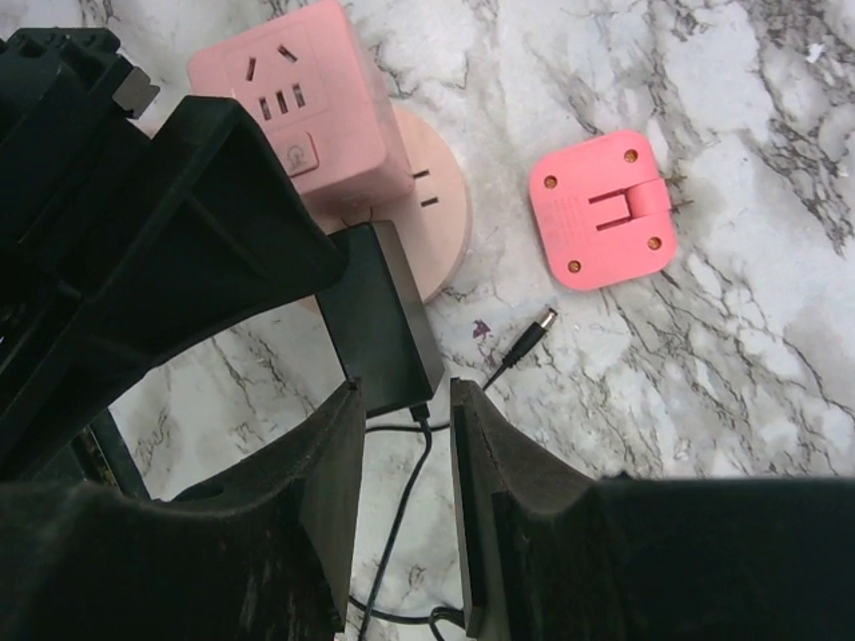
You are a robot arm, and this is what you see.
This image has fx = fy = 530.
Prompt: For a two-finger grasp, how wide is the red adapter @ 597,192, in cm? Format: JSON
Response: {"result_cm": 5.7}

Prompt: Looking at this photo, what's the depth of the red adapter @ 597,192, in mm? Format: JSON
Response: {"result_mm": 234}

